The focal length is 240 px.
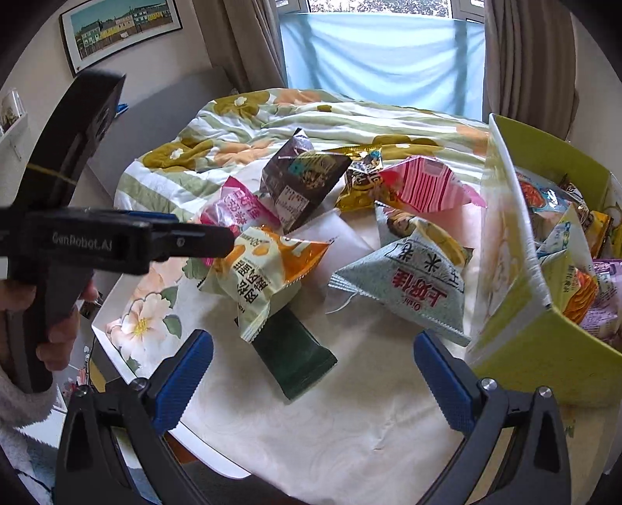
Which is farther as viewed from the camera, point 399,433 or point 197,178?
point 197,178

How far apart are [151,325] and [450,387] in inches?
11.92

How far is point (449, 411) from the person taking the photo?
0.067 m

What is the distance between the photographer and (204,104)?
1081mm

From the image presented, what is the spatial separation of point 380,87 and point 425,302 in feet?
4.872

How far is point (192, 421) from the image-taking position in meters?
0.165

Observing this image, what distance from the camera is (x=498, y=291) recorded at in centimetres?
12.3

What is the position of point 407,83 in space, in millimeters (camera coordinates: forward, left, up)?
(1001, -566, 1066)

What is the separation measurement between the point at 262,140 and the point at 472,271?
984 millimetres

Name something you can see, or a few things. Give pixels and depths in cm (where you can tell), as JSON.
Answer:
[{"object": "green box", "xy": [544, 361]}, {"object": "dark green pack", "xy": [295, 354], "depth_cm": 19.1}, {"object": "pale blue pack", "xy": [408, 280], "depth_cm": 15.4}, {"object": "curtained window", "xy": [381, 54]}]

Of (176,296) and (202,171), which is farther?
(202,171)

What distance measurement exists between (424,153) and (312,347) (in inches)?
28.08

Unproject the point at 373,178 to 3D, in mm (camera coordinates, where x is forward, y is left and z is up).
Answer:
(262, -74, 102)

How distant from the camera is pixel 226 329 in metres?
0.224

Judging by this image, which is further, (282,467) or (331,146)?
(331,146)

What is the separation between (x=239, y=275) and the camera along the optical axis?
0.182 metres

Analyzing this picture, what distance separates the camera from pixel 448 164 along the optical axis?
0.605 m

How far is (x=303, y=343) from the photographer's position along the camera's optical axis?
7.67 inches
